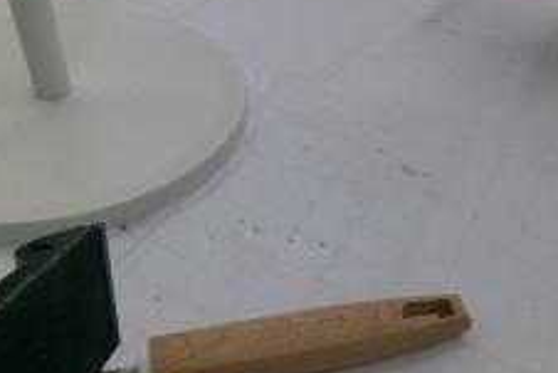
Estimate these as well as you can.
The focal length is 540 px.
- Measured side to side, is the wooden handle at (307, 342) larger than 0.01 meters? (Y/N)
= Y
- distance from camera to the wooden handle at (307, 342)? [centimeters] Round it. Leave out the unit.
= 19
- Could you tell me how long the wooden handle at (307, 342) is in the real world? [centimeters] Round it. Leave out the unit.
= 12
